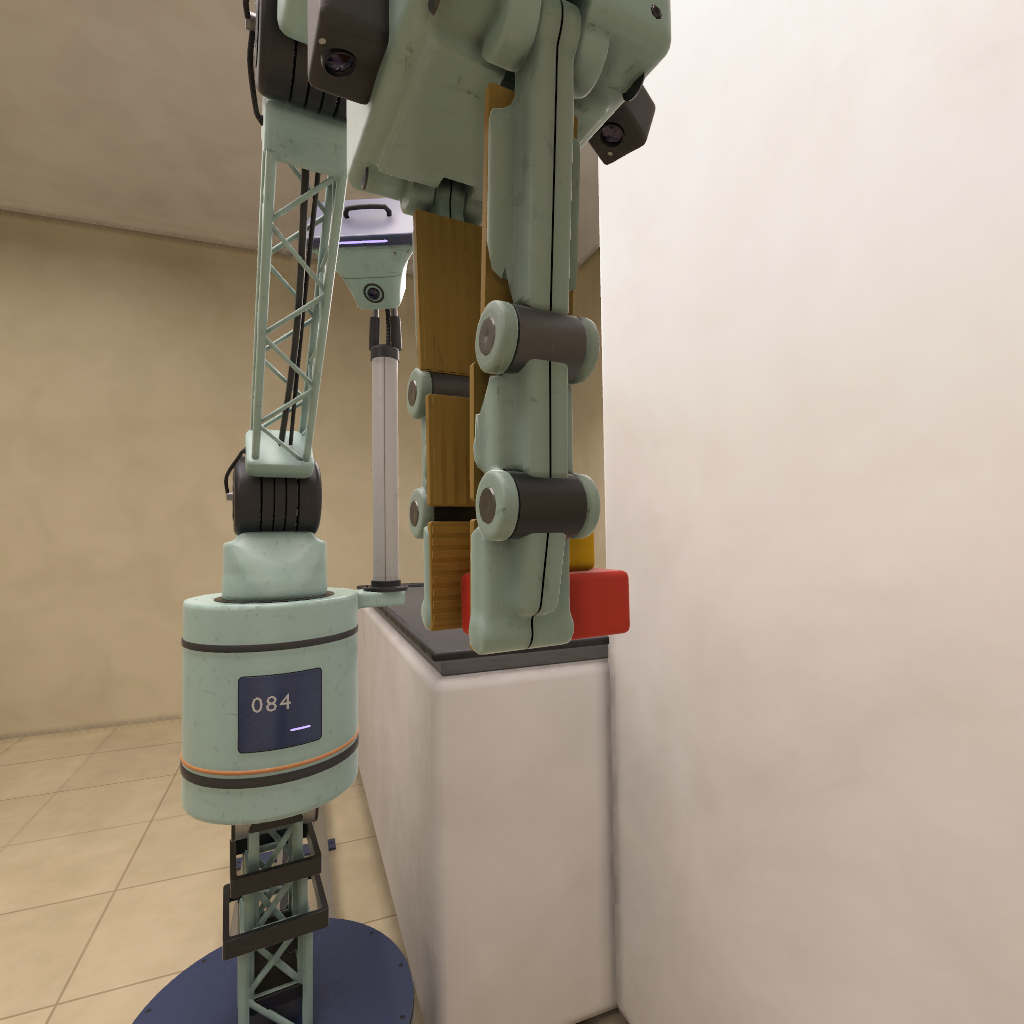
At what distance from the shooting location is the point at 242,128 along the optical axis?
253.2cm

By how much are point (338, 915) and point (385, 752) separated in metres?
0.45

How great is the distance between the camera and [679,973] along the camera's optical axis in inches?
41.15

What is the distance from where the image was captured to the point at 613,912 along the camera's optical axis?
49.67 inches

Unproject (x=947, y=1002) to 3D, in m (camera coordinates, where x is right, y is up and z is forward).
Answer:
(0.489, -0.551, 0.613)

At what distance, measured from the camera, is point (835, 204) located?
74.2cm

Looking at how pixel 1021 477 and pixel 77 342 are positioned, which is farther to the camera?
pixel 77 342

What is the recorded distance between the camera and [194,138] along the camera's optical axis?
2.59 m

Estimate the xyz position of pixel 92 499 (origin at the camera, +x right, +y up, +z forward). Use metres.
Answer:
(-2.482, 0.074, 3.232)

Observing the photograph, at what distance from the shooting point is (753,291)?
876mm

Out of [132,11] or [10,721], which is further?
[10,721]

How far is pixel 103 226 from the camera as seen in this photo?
10.844ft

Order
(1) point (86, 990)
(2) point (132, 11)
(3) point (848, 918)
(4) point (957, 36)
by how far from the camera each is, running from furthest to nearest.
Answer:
(2) point (132, 11) > (1) point (86, 990) > (3) point (848, 918) > (4) point (957, 36)

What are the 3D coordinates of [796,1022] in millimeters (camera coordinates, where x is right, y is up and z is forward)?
(416, -747, 799)

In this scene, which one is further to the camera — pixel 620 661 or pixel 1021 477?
pixel 620 661

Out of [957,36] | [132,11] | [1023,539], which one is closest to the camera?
[1023,539]

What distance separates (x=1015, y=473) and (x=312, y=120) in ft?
2.76

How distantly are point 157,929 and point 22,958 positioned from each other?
1.017 feet

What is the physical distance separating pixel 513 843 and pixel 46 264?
13.197ft

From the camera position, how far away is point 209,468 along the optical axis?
3460mm

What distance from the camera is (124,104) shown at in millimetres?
2382

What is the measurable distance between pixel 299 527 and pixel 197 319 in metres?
3.24

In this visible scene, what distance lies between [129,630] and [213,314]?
79.74 inches
